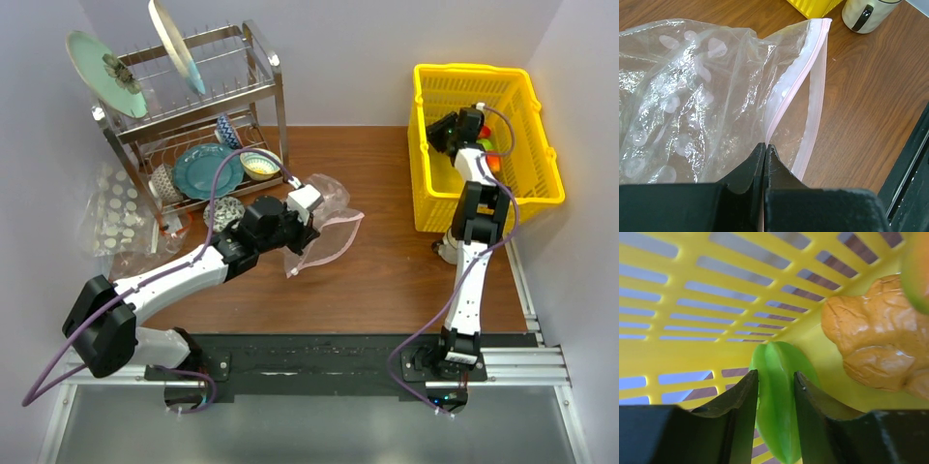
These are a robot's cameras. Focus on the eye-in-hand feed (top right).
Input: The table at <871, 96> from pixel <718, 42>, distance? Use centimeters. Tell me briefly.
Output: The table at <871, 96> and pixel <718, 42> are 30.8 cm apart.
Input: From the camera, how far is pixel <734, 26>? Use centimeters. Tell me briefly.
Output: Seen from the camera, pixel <734, 26> lies at a depth of 36.3 cm.
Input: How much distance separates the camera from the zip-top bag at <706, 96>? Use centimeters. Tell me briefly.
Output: The z-distance from the camera to the zip-top bag at <706, 96> is 31.8 cm.
